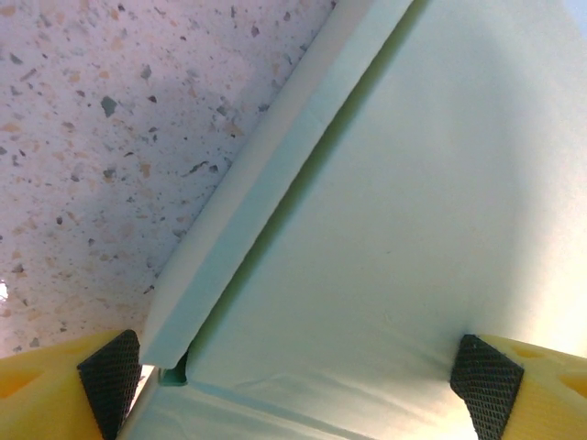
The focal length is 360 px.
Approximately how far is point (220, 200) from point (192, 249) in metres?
0.014

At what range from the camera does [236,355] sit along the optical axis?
0.078 metres

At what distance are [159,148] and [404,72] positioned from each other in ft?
0.204

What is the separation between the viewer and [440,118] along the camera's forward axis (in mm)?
88

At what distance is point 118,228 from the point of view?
9.0 cm

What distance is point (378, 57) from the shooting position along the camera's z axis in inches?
3.20

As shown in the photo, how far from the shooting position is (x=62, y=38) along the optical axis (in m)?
0.078

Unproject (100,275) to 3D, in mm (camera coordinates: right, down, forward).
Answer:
(-50, 14, 91)

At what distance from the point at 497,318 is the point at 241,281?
0.247ft

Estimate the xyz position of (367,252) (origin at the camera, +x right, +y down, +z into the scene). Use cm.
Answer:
(1.8, 0.8, 8.5)

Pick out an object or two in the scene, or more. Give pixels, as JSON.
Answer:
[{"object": "turned-up edge strip", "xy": [257, 183]}]

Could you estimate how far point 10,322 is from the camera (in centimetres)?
8.7

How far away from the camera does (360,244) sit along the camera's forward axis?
0.084 metres

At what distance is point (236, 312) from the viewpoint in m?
0.077
